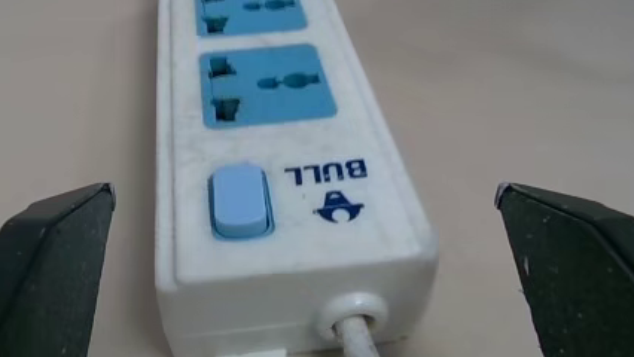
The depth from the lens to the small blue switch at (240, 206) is 12 cm.
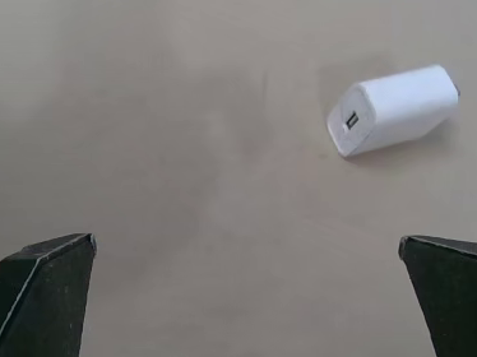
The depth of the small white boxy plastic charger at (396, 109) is 22 cm.
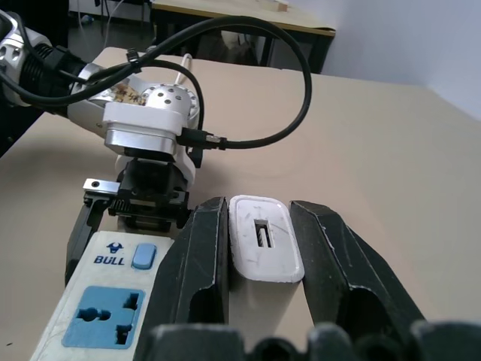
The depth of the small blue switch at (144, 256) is 20 cm.
